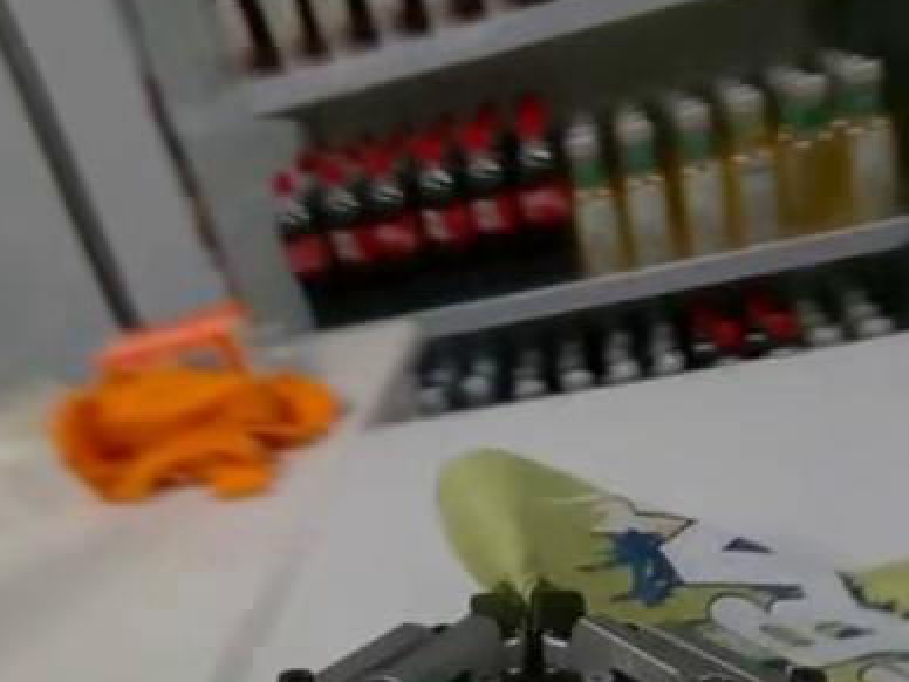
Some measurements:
The overall length of the cloth located at (162, 427) works out to 24 centimeters.
